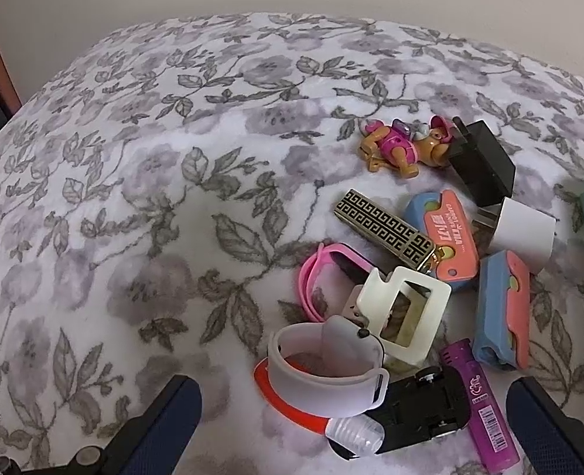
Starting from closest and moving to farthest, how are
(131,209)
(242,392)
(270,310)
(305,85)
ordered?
(242,392), (270,310), (131,209), (305,85)

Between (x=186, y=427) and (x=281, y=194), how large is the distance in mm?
198

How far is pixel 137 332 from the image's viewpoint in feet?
0.72

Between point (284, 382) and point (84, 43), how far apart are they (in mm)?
990

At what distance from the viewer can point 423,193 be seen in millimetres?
254

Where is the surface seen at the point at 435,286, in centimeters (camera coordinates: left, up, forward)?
(-7.6, -2.5, 17.9)

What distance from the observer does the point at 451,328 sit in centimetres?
19.3

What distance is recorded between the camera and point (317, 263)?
8.54 inches

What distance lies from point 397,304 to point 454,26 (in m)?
0.45

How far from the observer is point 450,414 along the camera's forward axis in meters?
0.14

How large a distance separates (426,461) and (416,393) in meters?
0.04

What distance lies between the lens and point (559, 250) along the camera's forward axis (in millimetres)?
210

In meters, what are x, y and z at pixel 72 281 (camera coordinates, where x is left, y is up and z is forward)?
(0.181, -0.029, 0.253)

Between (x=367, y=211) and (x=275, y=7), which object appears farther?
(x=275, y=7)

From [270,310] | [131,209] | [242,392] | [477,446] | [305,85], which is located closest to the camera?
[477,446]

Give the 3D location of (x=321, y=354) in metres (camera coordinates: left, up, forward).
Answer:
(-0.015, -0.061, 0.181)

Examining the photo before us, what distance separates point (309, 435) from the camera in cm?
17.0

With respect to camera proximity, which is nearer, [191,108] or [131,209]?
[131,209]

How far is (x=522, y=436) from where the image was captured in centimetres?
7.8

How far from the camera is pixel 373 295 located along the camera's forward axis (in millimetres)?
179

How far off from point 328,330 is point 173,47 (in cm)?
51.3

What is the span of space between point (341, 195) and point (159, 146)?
18.5 centimetres
